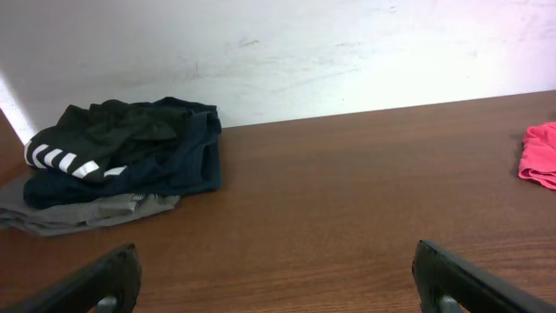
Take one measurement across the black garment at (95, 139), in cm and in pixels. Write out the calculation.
Actual size ≈ 21.4 cm
Endpoints: (39, 132), (174, 149)
Size in the image = √((174 − 39)² + (149 − 132)²) = 136 px
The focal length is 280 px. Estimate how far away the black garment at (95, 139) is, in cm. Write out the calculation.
Depth = focal length × actual size / size in the image = 280 × 21.4 / 136 = 44.1 cm
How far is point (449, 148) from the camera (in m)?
0.46
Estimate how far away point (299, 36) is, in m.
0.55
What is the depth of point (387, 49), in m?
0.56
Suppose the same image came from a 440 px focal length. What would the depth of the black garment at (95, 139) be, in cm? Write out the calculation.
Depth = focal length × actual size / size in the image = 440 × 21.4 / 136 = 69.2 cm
